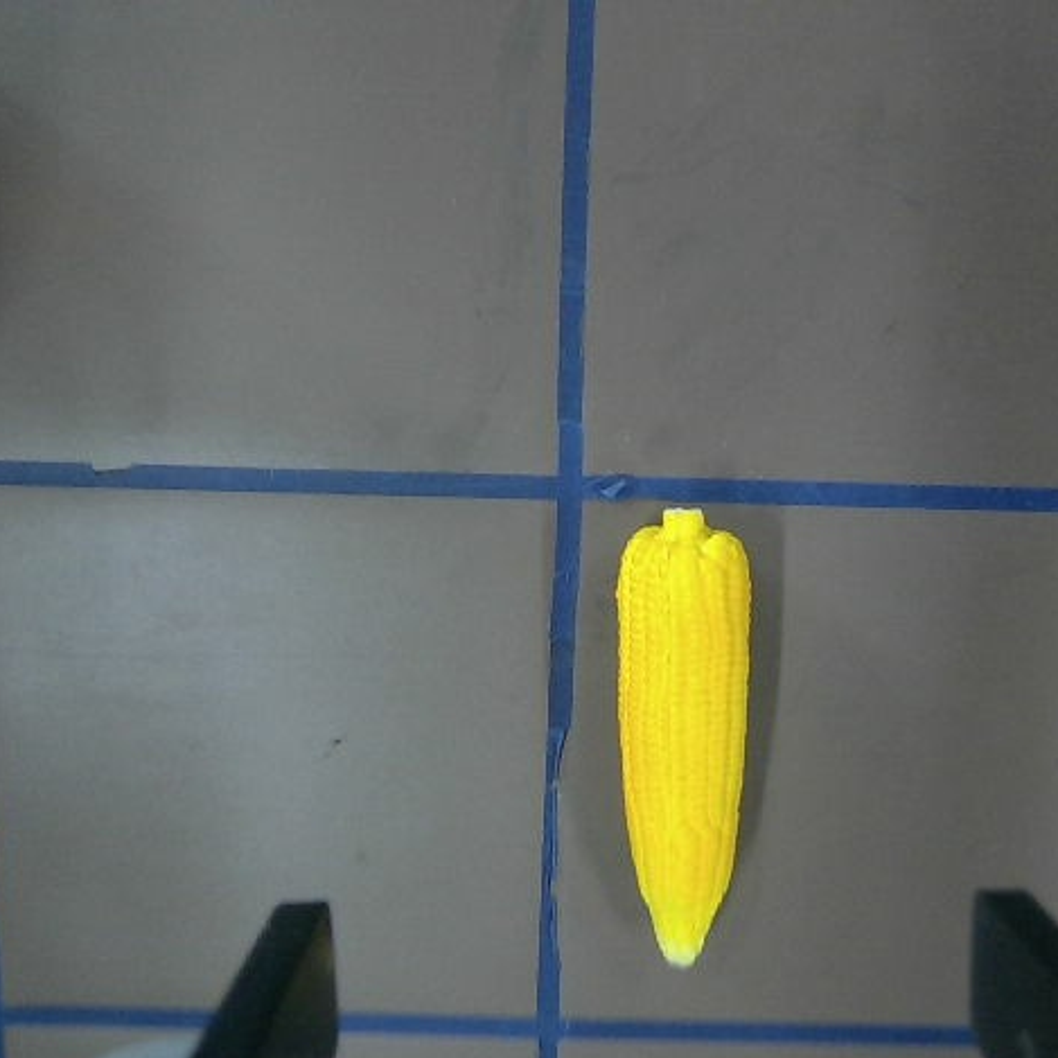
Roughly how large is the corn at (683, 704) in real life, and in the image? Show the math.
True span ≈ 18.6 cm
Opposite edges: (683, 510), (683, 966)
Apparent span = 966 - 510 = 456 px
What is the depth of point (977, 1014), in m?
0.14
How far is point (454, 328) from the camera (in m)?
0.40
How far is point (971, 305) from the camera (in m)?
0.41
